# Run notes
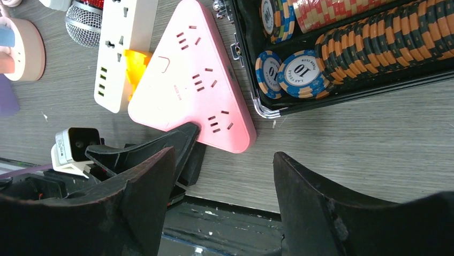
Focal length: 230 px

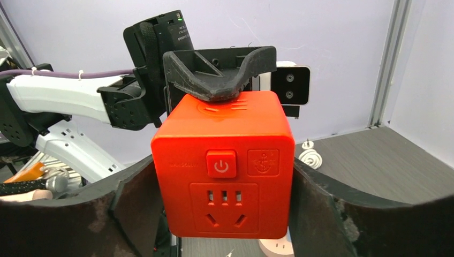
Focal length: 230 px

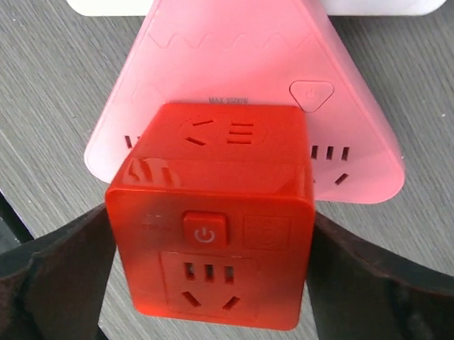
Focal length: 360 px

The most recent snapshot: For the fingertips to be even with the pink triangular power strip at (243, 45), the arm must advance 4.0 cm.
